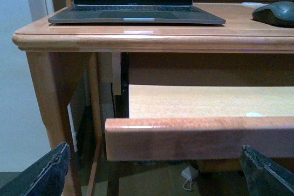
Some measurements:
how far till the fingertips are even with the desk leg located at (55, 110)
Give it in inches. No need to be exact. approximately 9 inches
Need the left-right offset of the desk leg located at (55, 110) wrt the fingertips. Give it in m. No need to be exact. 0.14 meters to the left
